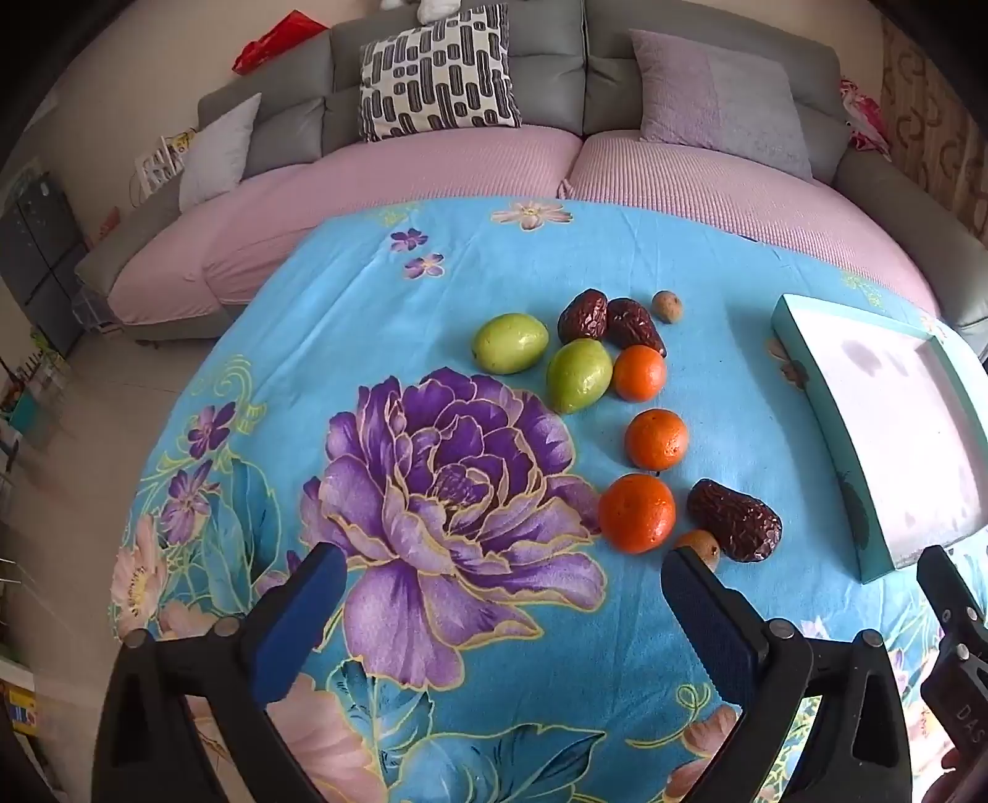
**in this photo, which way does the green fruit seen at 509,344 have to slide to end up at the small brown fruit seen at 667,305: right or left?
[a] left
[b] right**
[b] right

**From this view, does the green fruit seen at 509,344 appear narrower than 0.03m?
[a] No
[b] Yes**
[a] No

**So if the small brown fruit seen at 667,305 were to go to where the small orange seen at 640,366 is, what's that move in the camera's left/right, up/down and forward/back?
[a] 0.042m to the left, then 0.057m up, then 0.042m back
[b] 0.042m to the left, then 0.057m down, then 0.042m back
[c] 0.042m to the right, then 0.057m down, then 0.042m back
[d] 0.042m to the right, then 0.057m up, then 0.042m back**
[b] 0.042m to the left, then 0.057m down, then 0.042m back

